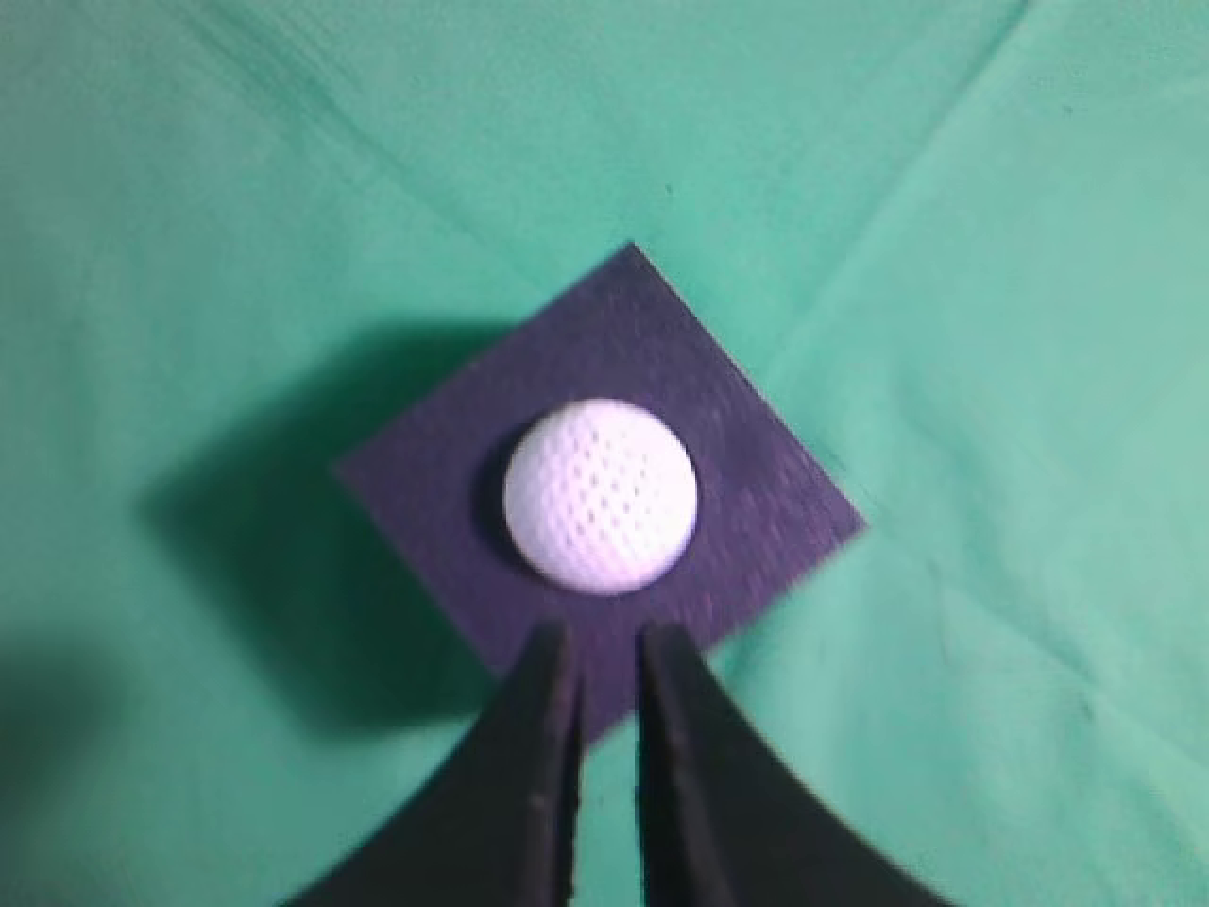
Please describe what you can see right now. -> I see a white dimpled ball resting on a dark, square-topped block over a wrinkled green cloth, with two dark gripper fingers reaching in from the bottom.
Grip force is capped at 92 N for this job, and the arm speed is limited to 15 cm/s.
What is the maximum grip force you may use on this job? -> The maximum grip force is 92 N.
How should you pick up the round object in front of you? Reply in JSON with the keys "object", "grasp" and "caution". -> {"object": "white dimpled ball", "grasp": "close the fingers evenly on opposite sides, around its middle", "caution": "avoid nudging it first, as it could roll off the block"}
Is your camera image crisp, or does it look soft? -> It looks soft, with blurred edges and little fine detail, especially on the gripper fingers.
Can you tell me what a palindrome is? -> A palindrome is a word or phrase that reads the same forwards and backwards, such as "level".
In the real world, how wide is the small white dimpled ball located at (601, 496)? Use centimetres. Just the number. -> 4.0
